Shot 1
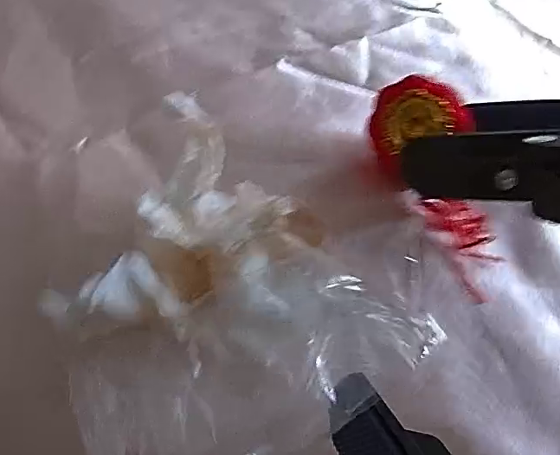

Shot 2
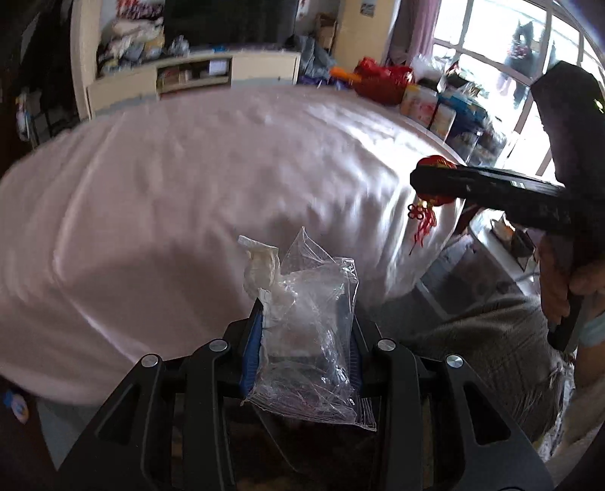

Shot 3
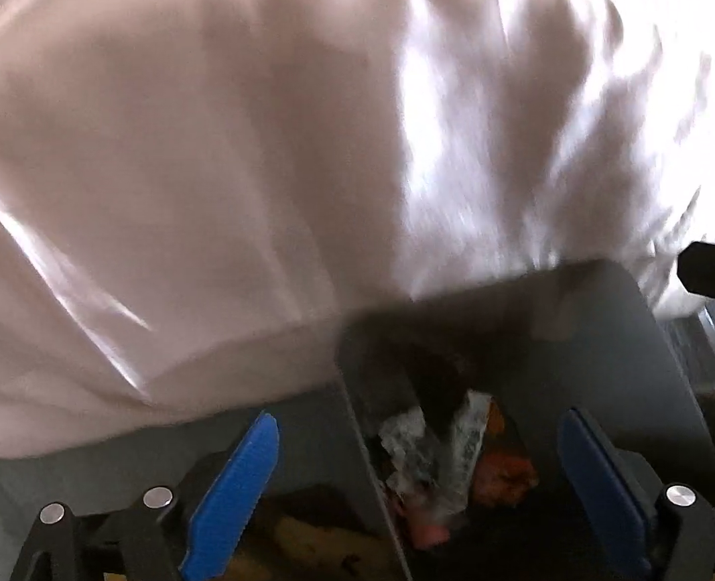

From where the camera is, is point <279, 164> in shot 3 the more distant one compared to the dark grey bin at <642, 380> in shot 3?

Nope

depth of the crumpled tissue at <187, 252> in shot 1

It's about 6.0 in away.

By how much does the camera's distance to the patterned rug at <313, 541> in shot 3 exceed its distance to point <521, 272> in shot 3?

It's 2.5 in farther away.

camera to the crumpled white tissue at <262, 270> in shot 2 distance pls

Close to 4.9 in.

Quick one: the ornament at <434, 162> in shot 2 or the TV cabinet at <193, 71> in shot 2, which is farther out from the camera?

That would be the TV cabinet.

